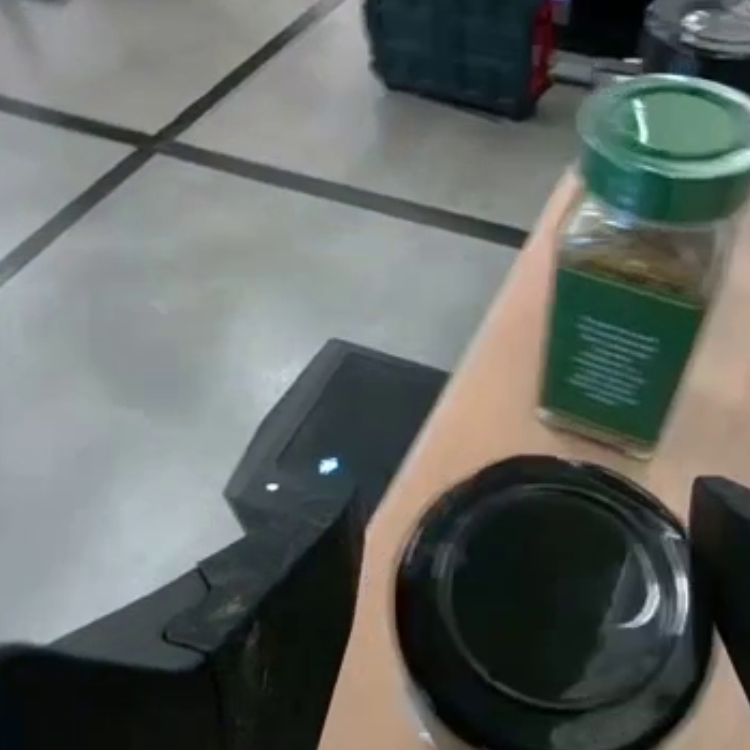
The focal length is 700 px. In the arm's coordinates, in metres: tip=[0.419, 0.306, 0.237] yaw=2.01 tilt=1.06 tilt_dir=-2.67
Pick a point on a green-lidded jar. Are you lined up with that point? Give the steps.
Green-lidded jar: at (680, 134)
Spot straight below the gripper: (522, 508)
Error right in the picture ≈ 0.041 m
Error up in the picture ≈ 0.089 m
Picture right, in the arm's axes = (cos(yaw), sin(yaw)) = (cos(2.01), sin(2.01)) = (-0.425, 0.905)
Picture up, in the arm's axes = (-sin(yaw), cos(yaw)) = (-0.905, -0.425)
Move = error right · picture right + error up · picture up = 0.041 · (-0.425, 0.905) + 0.089 · (-0.905, -0.425) = (-0.098, -0.001) m
New position = tip + move = (0.419, 0.306) + (-0.098, -0.001) = (0.321, 0.305) m
Distance to move = √((-0.098)² + (-0.001)²) = 0.098 m
Lined up (within 0.02 m)? 0.098 ≥ 0.02, so no
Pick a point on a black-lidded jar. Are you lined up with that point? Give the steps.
Black-lidded jar: at (723, 37)
Spot straight below the gripper: (522, 508)
Error right in the picture ≈ 0.063 m
Error up in the picture ≈ 0.138 m
Picture right, in the arm's axes = (cos(yaw), sin(yaw)) = (cos(2.01), sin(2.01)) = (-0.425, 0.905)
Picture up, in the arm's axes = (-sin(yaw), cos(yaw)) = (-0.905, -0.425)
Move = error right · picture right + error up · picture up = 0.063 · (-0.425, 0.905) + 0.138 · (-0.905, -0.425) = (-0.152, -0.002) m
New position = tip + move = (0.419, 0.306) + (-0.152, -0.002) = (0.267, 0.304) m
Distance to move = √((-0.152)² + (-0.002)²) = 0.152 m
Lined up (within 0.02 m)? 0.152 ≥ 0.02, so no
